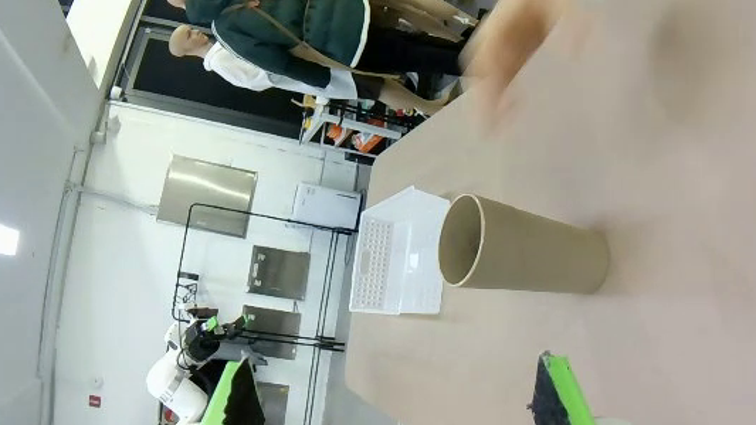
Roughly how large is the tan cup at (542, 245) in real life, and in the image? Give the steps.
Physical size ≈ 17.1 cm
Opposite edges: (440, 238), (607, 251)
Size in pixels = √((607 − 440)² + (251 − 238)²) = 168 px
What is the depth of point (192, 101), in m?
4.194
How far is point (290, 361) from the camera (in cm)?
415.8
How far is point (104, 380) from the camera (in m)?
3.676
